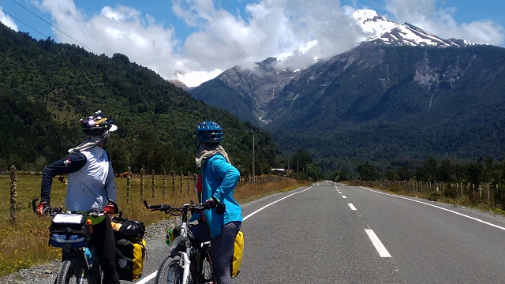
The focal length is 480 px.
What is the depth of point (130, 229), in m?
4.496
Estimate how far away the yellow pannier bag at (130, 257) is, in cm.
448.0
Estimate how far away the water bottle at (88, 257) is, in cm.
421.5
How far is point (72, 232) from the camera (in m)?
3.938
